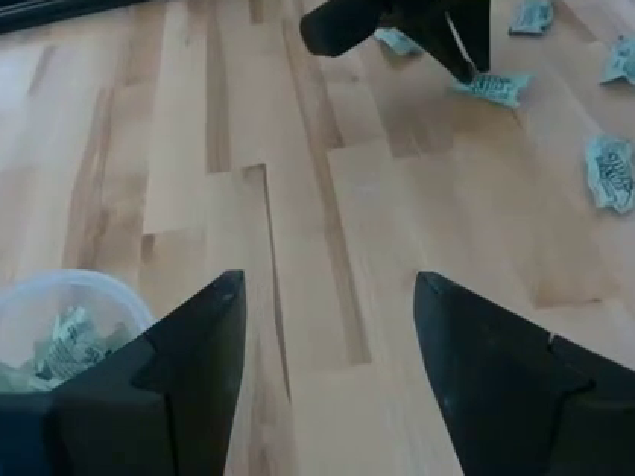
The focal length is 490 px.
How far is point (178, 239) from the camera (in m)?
0.319
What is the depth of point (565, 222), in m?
0.277
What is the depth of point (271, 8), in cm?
47.3
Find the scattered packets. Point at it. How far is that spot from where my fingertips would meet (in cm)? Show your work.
Where the fingertips would meet: at (332, 292), depth: about 11.0 cm
Scattered packets: at (612, 172), depth: about 28.7 cm
Ahead = object depth - fingertip depth = 28.7 - 11.0 = 17.7 cm
Right of the fingertips: about 18.2 cm
Down from the fingertips: about -3.9 cm
Distance = sqrt(ahead^2 + right^2 + down^2) = sqrt(17.7^2 + 18.2^2 + (-3.9)^2) = 25.7 cm
